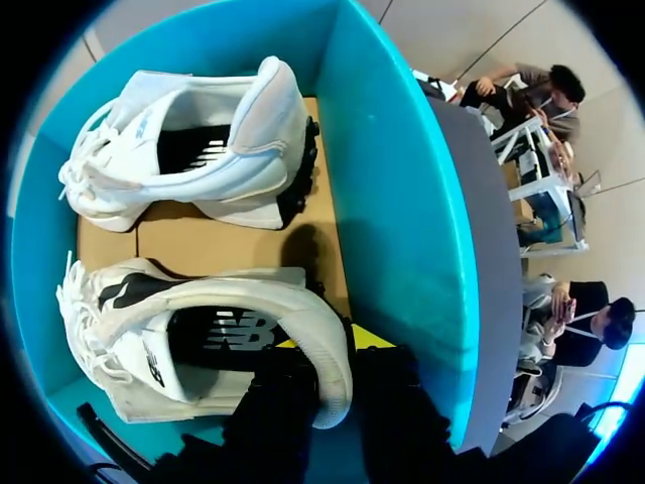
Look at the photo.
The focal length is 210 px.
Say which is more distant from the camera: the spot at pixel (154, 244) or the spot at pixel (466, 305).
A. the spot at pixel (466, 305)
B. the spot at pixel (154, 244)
B
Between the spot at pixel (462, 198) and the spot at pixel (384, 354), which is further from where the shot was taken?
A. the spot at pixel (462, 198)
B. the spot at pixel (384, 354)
B
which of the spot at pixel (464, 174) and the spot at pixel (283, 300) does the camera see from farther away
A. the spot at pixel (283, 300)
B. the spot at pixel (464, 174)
B
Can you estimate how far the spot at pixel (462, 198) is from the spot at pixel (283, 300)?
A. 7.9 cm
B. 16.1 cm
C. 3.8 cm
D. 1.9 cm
A
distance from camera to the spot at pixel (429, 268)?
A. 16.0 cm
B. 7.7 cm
B
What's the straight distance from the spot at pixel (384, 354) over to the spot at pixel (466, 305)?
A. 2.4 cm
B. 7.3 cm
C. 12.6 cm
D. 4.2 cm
D
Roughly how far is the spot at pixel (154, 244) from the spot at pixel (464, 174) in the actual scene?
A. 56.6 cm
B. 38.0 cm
B
